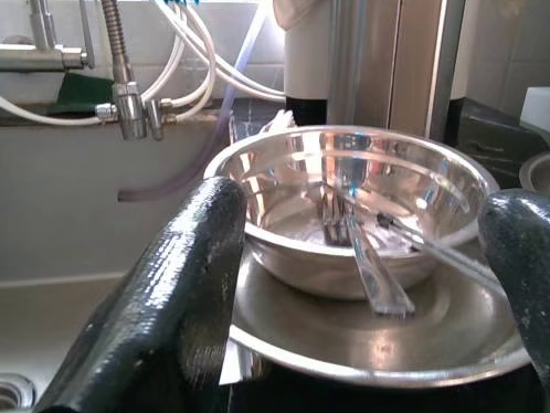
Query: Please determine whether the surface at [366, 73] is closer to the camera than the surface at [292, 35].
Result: Yes.
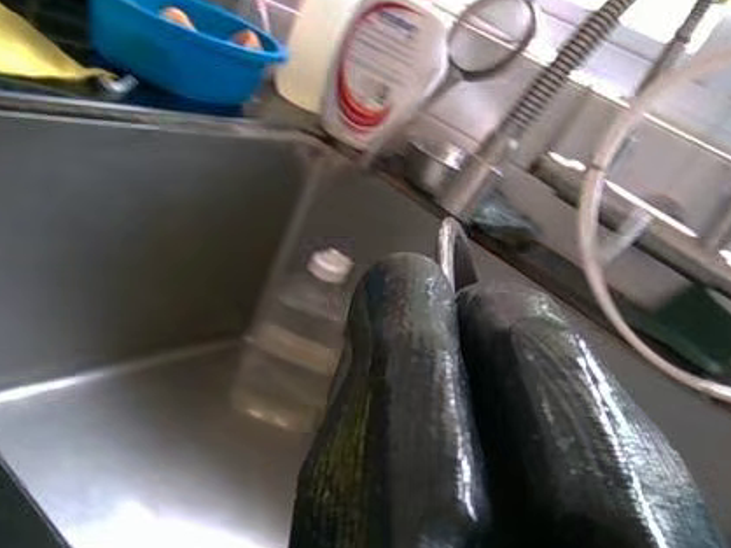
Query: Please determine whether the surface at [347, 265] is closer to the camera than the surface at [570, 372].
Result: No.
